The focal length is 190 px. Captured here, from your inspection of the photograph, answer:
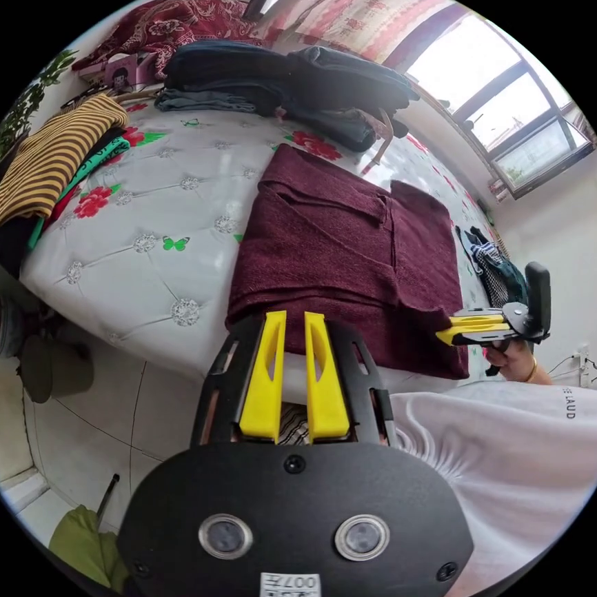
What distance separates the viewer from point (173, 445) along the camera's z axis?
0.670 meters

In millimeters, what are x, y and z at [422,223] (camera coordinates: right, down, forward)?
(360, -225, 480)

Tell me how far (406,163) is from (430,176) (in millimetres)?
242

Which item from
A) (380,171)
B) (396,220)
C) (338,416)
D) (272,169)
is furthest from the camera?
(380,171)

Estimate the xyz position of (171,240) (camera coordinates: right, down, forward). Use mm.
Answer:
(-179, -84, 235)

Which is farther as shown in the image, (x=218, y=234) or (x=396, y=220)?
(x=396, y=220)

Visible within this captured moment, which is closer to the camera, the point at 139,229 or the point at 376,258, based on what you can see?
the point at 139,229

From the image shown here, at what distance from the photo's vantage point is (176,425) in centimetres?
71.9

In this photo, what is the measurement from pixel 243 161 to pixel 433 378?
597 millimetres

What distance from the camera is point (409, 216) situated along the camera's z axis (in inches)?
18.05

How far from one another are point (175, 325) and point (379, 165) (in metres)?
0.748

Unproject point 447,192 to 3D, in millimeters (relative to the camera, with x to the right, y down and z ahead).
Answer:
(880, -648, 854)

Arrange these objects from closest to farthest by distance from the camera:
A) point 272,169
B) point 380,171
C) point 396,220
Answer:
point 272,169 → point 396,220 → point 380,171

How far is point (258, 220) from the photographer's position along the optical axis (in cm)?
26.6

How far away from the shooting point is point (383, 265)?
0.333 metres

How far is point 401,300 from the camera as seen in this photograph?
316mm

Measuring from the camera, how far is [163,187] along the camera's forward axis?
0.843 feet

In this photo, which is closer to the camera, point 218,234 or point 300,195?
point 218,234

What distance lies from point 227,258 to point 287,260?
8.5 centimetres

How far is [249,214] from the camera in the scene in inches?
11.74

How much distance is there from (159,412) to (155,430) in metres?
0.105

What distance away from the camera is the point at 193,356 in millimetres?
206

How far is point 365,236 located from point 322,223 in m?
0.092
